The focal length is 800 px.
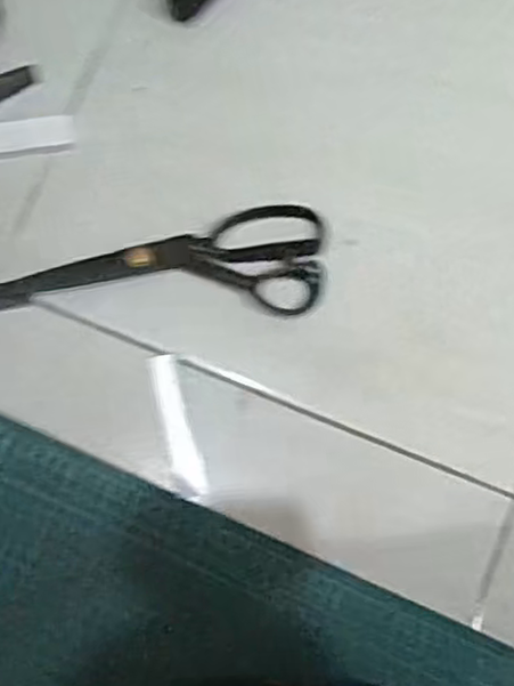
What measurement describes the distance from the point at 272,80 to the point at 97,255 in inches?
7.38

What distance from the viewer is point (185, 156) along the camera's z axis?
1.978 feet

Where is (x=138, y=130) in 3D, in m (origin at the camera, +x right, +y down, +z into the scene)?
(-0.089, -0.156, 0.595)

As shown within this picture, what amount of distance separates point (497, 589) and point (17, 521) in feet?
1.089

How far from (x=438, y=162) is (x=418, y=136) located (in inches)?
0.96

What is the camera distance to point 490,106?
62.4cm

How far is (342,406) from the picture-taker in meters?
0.561

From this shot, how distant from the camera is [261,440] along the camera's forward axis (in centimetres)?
54.7

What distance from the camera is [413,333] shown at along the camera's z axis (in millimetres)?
579

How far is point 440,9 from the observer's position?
0.634m

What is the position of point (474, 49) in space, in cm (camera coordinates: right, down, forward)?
(15.7, -21.4, 63.2)

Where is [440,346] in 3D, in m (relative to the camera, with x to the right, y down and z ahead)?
(0.127, 0.004, 0.580)

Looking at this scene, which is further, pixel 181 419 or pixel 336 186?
pixel 336 186

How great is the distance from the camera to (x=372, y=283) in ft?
1.905

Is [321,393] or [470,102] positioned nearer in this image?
[321,393]

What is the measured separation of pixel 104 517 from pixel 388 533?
7.65 inches

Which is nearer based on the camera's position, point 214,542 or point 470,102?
point 214,542

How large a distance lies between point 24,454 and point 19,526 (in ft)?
0.165

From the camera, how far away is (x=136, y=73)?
1.970 ft

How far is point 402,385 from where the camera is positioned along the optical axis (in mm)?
571

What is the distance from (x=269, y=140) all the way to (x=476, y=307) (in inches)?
7.65
